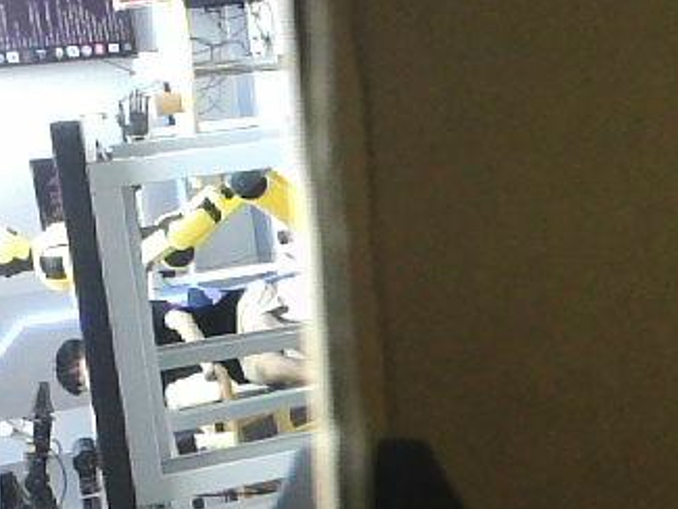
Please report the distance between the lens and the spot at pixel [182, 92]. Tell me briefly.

Approximately 3.5 metres.

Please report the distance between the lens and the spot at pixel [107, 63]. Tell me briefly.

Approximately 4.8 metres.

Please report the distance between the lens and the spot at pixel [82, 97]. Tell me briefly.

Approximately 4.8 metres.

